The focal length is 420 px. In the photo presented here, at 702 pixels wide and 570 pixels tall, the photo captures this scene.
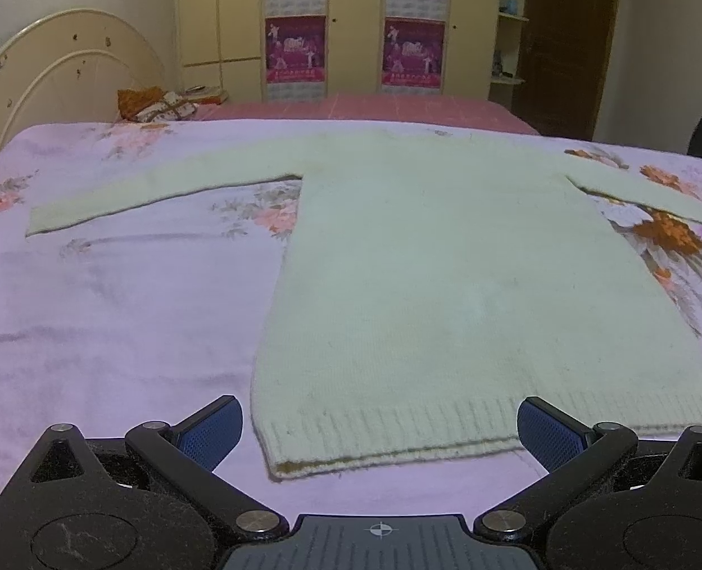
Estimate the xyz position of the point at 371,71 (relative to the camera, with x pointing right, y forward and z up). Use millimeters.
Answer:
(112, 2495, 1377)

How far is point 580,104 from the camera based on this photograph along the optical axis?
300.7cm

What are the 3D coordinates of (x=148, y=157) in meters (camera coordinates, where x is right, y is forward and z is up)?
(-0.314, 0.582, 0.197)

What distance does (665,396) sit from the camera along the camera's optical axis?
0.243 m

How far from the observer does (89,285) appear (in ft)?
1.140

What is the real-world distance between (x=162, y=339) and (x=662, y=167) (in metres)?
0.886

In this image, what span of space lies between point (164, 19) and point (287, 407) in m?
2.684

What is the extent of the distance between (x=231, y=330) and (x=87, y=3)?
1.899 m

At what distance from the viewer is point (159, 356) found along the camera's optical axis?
0.929ft

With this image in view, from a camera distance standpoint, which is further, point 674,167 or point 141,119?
point 141,119

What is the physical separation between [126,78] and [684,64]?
3452 millimetres

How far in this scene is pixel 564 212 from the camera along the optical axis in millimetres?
463

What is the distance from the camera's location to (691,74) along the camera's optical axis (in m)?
1.908

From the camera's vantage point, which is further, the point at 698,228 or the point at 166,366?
the point at 698,228

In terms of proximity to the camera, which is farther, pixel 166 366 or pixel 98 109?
pixel 98 109

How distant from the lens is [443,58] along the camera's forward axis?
2.440 metres

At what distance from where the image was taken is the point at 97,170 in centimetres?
55.2

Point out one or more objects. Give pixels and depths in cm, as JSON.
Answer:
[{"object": "pale cream knitted sweater", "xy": [438, 270], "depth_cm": 36.3}, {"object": "lilac floral bedsheet", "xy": [100, 304], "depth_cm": 32.7}]
